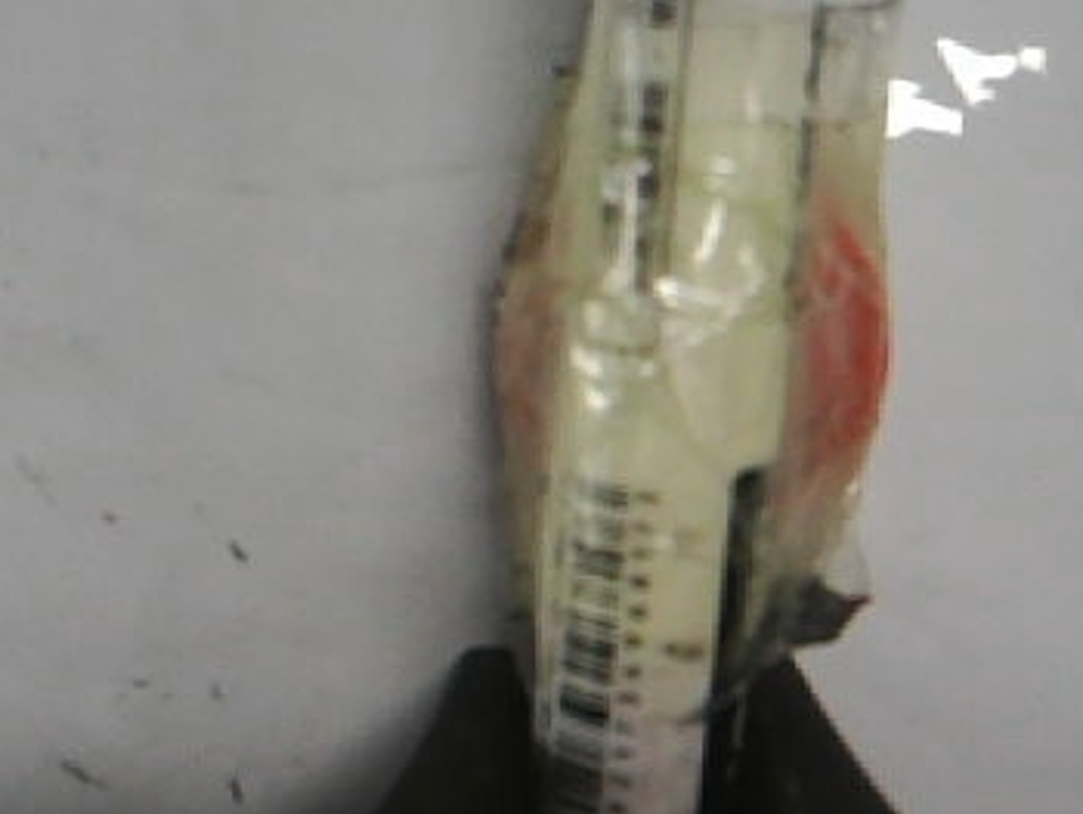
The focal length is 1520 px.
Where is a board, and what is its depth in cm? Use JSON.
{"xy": [38, 122], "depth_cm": 11.4}
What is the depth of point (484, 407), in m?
0.121
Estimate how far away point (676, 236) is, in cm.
8.8
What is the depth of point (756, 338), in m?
0.090
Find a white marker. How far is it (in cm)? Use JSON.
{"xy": [694, 270], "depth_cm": 8.8}
